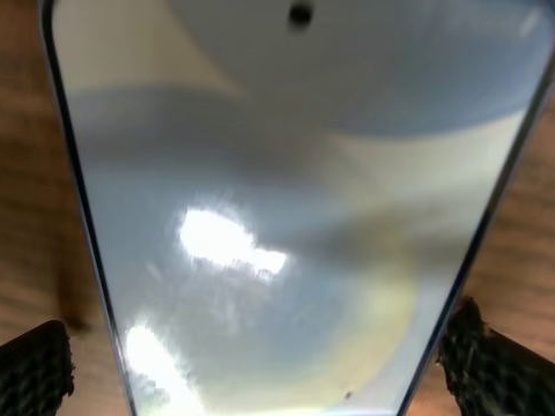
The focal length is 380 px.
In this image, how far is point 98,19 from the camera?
0.179ft

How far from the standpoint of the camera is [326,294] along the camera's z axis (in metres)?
0.082

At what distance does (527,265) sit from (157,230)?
0.082 meters

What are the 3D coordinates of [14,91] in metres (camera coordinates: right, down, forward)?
(-0.047, -0.021, 0.063)

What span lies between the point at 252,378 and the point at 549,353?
0.079 metres

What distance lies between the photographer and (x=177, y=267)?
79 millimetres

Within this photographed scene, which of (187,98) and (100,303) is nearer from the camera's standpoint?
(187,98)

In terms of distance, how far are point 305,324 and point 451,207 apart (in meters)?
0.040

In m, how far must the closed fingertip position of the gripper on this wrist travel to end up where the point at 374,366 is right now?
0.034

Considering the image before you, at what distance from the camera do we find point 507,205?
8.0 cm

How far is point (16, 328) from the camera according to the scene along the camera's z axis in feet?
0.311

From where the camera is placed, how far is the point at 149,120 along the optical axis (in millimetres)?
61

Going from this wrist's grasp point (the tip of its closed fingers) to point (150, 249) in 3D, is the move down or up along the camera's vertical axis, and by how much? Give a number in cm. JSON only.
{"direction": "up", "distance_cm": 2.5}

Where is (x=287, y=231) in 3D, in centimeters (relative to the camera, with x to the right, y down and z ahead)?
(0.2, 0.5, 7.3)

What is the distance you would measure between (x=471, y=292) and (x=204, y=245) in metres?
0.064

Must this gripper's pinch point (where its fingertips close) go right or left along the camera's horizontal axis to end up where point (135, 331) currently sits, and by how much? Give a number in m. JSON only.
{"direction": "left", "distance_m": 0.027}

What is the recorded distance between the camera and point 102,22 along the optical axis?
2.15 inches

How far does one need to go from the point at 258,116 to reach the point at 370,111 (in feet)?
0.060

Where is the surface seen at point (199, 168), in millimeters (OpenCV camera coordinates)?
(-14, -7, 66)

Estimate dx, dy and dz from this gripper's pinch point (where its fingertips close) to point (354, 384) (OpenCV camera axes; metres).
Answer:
(0.029, 0.012, 0.005)

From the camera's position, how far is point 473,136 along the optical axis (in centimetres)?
6.4

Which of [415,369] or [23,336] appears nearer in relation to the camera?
[23,336]

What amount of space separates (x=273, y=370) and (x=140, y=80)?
0.244ft

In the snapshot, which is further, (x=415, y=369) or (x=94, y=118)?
(x=415, y=369)

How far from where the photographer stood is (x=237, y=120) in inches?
2.44
